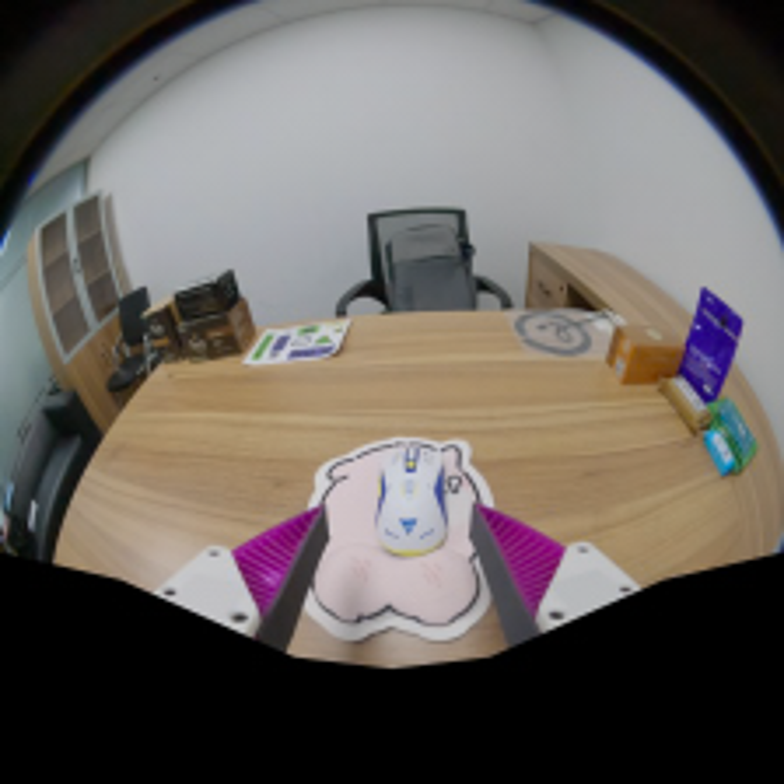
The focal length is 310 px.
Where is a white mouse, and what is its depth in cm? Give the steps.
Pixel: (411, 502)
Endpoints: (379, 500), (442, 500)
Size in the image = 442 − 379 = 63 px
Actual size ≈ 5.6 cm
Distance from the camera = focal length × actual size ÷ size in the image = 310 × 5.6 ÷ 63 = 27.6 cm
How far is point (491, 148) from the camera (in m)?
1.092
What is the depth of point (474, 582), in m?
0.212
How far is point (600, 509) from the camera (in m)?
0.251
